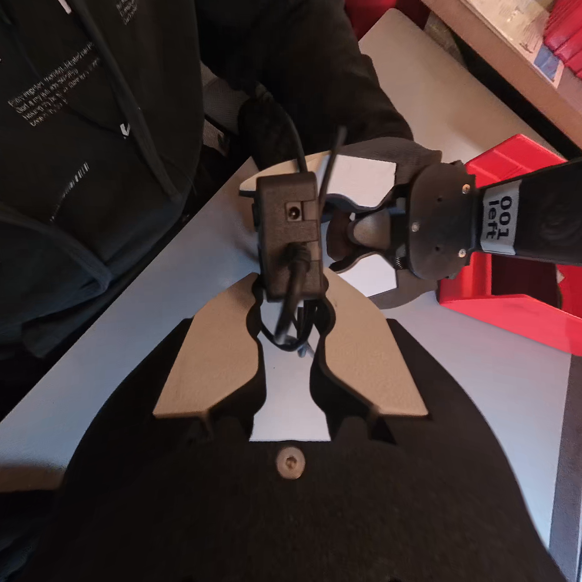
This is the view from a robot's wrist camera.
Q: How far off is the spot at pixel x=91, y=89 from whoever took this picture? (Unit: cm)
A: 15.0 cm
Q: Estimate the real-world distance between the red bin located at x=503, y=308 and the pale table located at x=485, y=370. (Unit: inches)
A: 4.1 in
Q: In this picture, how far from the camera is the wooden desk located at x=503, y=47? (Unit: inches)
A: 17.4 in
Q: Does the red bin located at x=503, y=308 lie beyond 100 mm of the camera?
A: yes
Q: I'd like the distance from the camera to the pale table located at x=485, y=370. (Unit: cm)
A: 32.7 cm
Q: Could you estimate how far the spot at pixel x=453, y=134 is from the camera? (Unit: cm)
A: 42.7 cm
